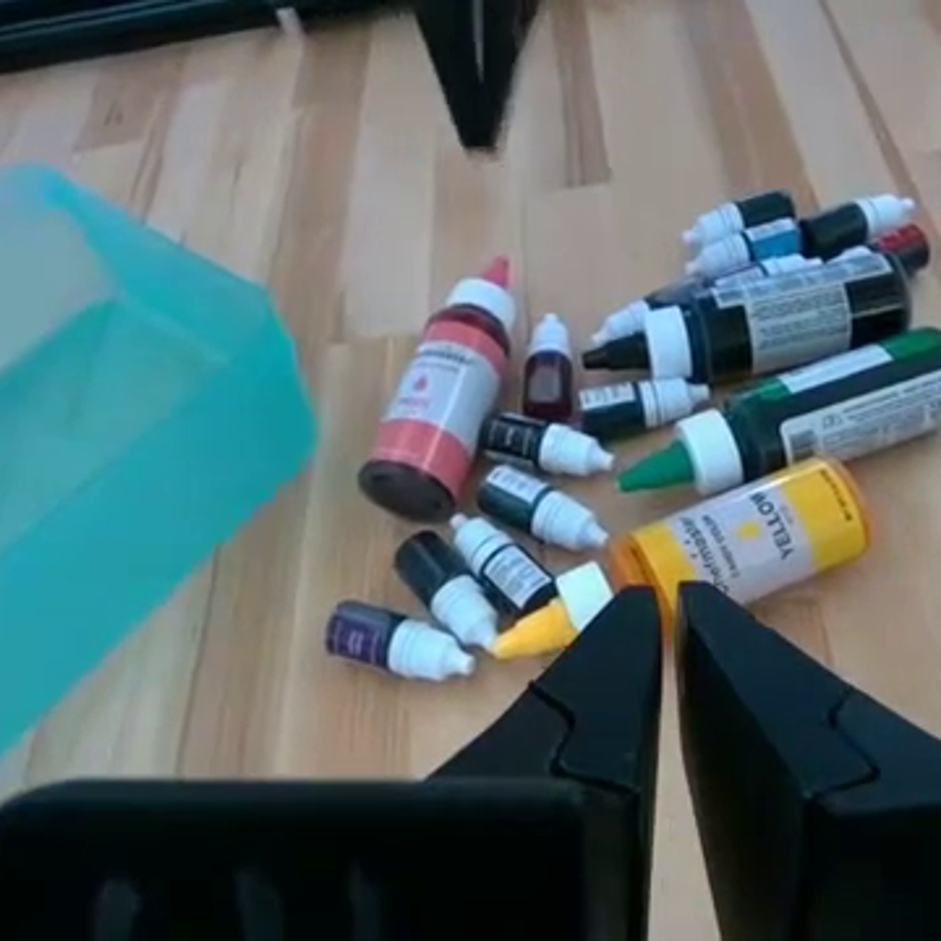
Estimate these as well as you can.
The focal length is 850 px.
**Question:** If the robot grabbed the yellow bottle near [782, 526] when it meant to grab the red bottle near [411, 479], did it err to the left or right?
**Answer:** right

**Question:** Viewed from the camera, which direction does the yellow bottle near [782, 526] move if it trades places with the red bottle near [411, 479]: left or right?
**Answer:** left

